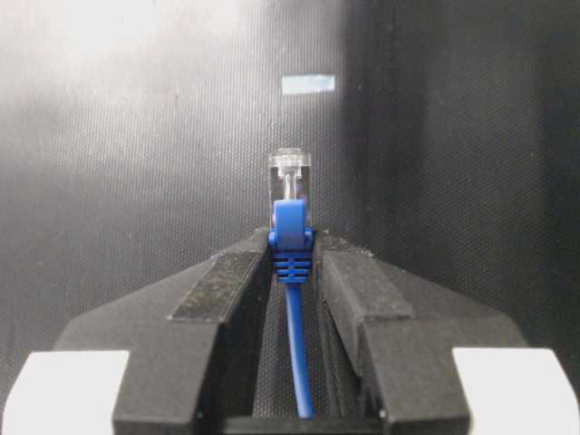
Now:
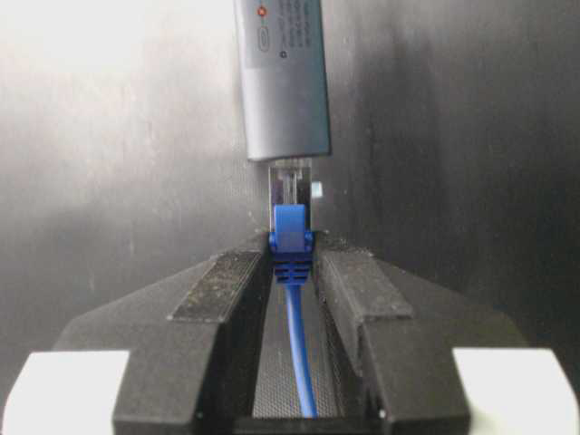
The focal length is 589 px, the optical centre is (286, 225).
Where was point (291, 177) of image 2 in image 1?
moved
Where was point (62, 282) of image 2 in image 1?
[31, 158]
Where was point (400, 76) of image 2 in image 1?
out of view
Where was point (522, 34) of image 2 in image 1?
out of view
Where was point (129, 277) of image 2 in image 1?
[107, 158]
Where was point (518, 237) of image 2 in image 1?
[542, 145]
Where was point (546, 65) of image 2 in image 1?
out of view
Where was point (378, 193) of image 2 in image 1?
[392, 87]
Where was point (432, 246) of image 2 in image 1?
[447, 148]
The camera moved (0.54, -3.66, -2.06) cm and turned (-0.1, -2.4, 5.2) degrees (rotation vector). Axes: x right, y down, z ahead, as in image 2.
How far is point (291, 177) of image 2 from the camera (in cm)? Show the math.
Match in image 1: it moved, so can't triangulate
Depth ~ 15.7 cm
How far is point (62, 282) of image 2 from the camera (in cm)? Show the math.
Match in image 1: (31, 158)
Lens distortion: small
Without the rotation = (31, 158) rotated by (0.1, 2.4, -5.2) degrees = (55, 180)
Parallax in y = 180 - 282 = -102 px
Pixels from centre = 180 - 225 = -45 px
Depth = (focal length * move down - pixels from centre * move ahead) / parallax = (589 * (-3.66) - (-45) * (-2.06)) / (-102) = (-2155.74 - 92.7) / (-102) = -2248.44 / (-102) = 22.0 cm
